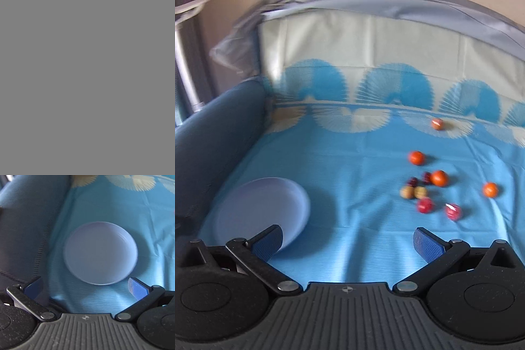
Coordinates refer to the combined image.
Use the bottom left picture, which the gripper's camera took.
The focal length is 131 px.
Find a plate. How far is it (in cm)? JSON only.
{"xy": [101, 255], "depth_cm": 35.2}
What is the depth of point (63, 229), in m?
0.409
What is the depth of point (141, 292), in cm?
10.3
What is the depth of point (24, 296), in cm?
7.8
